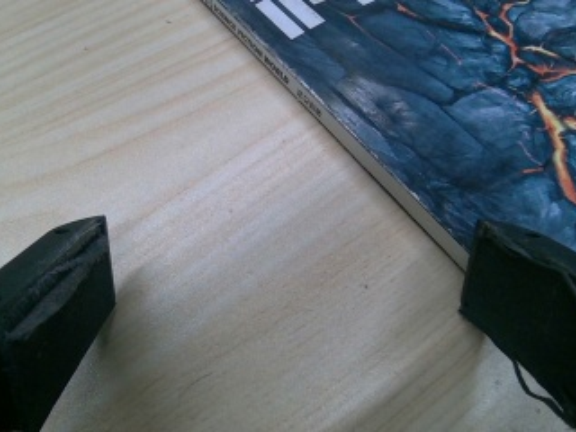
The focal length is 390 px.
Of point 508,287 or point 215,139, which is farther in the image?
point 215,139

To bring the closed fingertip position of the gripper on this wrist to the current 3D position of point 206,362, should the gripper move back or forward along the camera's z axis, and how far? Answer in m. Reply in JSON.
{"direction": "back", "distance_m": 0.023}

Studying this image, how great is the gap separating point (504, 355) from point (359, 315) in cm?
3.3

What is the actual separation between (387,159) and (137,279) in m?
0.08

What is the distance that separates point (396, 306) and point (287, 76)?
0.260ft

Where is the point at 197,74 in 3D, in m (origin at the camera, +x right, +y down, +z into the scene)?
(-0.032, -0.049, 0.133)

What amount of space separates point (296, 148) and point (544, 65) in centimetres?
8.4

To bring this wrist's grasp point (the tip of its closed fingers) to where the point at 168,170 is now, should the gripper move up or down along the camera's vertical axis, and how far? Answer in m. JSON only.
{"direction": "up", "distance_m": 0.021}

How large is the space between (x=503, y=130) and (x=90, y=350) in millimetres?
128

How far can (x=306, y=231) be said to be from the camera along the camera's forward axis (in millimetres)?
108

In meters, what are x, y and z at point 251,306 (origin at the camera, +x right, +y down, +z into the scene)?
(-0.009, 0.023, 0.098)

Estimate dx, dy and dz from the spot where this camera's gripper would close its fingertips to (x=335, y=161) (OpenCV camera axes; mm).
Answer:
(15, -24, 6)

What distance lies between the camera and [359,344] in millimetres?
95

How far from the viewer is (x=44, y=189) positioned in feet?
0.36

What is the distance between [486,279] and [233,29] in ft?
0.38

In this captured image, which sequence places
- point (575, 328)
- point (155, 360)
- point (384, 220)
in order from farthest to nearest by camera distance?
point (384, 220) → point (155, 360) → point (575, 328)

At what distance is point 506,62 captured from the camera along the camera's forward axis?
13.1 cm

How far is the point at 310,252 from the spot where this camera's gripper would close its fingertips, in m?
0.01

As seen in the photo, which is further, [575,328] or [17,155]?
[17,155]

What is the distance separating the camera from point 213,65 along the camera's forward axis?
0.14 m

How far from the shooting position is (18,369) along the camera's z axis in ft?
0.17

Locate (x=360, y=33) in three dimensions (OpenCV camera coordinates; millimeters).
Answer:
(24, -62, 135)

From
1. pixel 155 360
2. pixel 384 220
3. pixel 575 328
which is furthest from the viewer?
pixel 384 220

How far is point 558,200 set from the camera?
10.9 centimetres

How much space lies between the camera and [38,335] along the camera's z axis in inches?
2.29

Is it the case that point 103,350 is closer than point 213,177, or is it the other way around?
point 103,350

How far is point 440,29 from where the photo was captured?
0.14 meters
